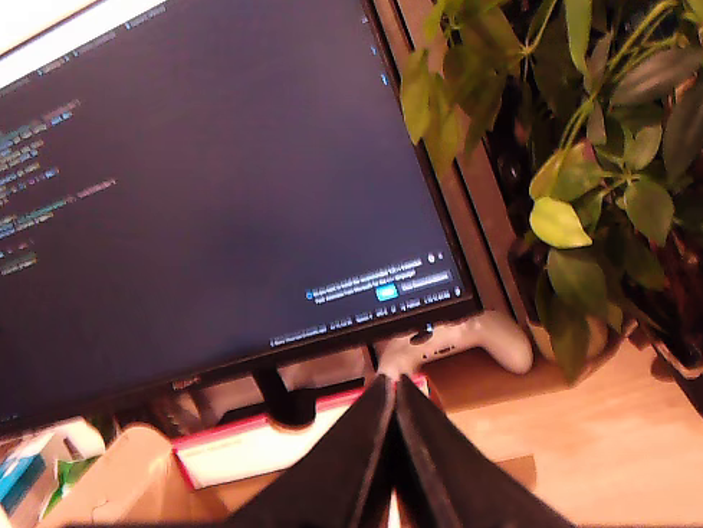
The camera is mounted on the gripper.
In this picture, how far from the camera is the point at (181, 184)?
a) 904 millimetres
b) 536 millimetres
b)
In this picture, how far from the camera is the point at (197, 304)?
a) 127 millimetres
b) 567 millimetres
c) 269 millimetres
b)
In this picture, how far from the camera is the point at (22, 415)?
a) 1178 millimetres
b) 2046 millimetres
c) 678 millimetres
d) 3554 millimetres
c)
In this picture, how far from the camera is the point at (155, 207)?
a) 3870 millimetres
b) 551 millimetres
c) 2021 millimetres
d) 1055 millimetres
b)
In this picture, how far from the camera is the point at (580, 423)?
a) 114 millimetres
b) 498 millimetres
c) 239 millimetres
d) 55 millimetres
b)
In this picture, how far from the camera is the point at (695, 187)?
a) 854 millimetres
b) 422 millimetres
b)
